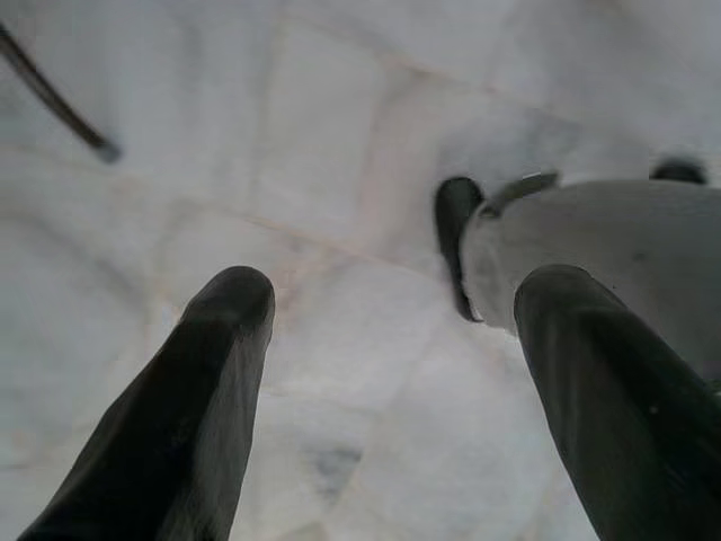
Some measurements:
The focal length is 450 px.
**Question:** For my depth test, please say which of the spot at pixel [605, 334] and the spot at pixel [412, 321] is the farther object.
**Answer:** the spot at pixel [412, 321]

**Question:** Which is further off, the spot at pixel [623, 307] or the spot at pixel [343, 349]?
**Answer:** the spot at pixel [343, 349]

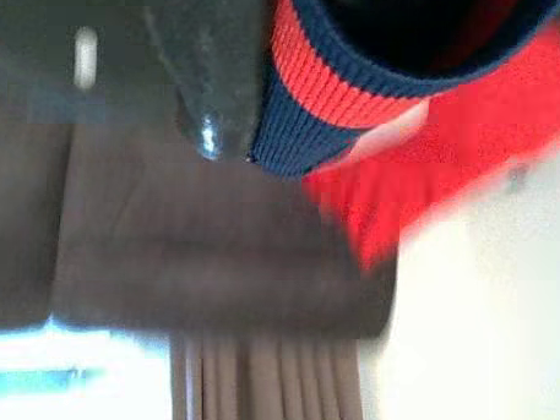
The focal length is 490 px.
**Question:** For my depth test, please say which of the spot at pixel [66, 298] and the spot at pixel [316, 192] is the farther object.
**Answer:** the spot at pixel [316, 192]

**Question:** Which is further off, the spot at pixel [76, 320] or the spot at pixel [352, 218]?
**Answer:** the spot at pixel [352, 218]

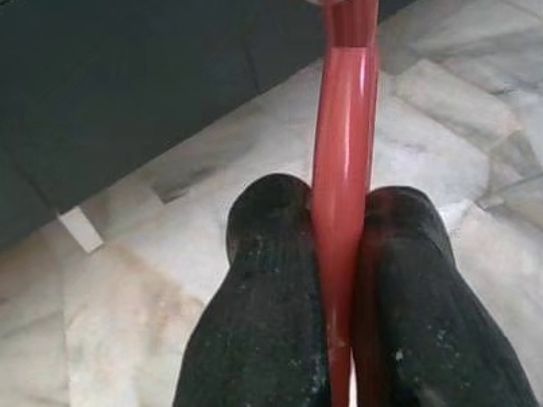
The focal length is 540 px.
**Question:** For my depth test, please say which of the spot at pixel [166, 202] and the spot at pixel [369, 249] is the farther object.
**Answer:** the spot at pixel [166, 202]

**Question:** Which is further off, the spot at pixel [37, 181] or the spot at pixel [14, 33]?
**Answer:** the spot at pixel [37, 181]

